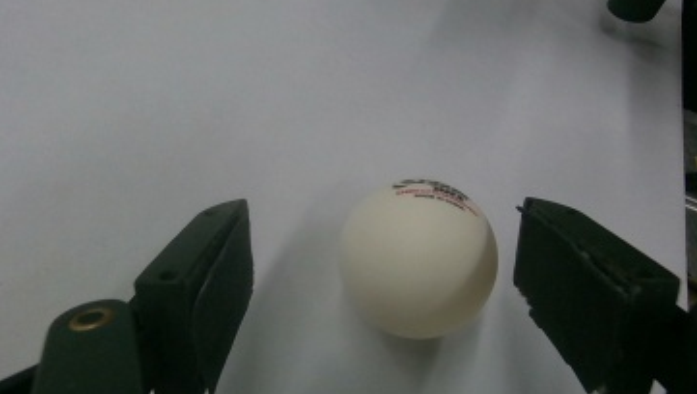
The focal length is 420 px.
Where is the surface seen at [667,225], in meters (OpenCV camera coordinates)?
(0.120, 0.011, 0.158)

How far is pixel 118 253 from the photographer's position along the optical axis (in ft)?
0.392

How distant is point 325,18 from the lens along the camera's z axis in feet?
0.662

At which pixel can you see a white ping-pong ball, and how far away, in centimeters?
[419,259], 9.6 centimeters

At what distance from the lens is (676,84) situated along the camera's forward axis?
8.45 inches

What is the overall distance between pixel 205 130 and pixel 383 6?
0.392 ft

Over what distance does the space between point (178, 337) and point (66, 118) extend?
11.8 centimetres

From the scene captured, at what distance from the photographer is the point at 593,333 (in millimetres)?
72

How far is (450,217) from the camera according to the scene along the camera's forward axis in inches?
3.89

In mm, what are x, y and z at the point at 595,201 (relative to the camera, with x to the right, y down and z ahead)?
(94, 2, 160)

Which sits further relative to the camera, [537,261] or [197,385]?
[537,261]

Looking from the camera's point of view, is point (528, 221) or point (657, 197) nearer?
point (528, 221)

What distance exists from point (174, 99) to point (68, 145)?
0.129 feet

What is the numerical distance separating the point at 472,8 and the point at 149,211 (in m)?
0.193

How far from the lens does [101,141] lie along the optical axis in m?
0.141

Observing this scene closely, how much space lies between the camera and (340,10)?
0.208m

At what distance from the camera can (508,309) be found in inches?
5.04

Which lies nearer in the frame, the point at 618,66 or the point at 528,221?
the point at 528,221
